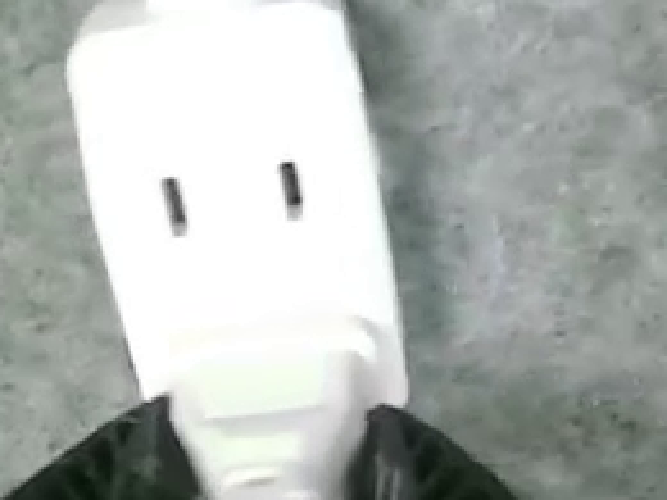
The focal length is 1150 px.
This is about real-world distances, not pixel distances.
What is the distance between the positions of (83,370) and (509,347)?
0.05 m

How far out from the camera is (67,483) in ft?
0.36

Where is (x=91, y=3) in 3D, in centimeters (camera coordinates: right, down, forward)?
(-2.6, -2.7, 12.6)

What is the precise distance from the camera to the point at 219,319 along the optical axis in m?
0.12

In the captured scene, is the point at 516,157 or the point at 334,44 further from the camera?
the point at 516,157

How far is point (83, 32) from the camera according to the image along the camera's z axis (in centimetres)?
11.7

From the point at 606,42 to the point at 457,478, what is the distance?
50mm

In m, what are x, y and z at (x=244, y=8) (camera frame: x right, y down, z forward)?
(-0.009, -0.023, 0.112)

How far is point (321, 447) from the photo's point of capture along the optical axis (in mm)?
121

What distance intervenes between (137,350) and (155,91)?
0.098 ft

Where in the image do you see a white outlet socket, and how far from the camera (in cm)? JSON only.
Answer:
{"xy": [232, 203], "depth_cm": 11.9}

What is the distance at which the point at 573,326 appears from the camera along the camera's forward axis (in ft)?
0.47

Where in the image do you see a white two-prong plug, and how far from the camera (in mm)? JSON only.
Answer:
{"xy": [260, 406], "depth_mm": 122}

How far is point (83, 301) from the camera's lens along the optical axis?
143mm

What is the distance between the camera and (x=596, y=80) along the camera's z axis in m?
0.13

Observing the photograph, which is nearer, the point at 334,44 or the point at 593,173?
the point at 334,44

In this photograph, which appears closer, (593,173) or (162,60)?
(162,60)

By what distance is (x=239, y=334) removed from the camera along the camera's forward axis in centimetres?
12.4

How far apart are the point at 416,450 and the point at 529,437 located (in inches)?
1.37
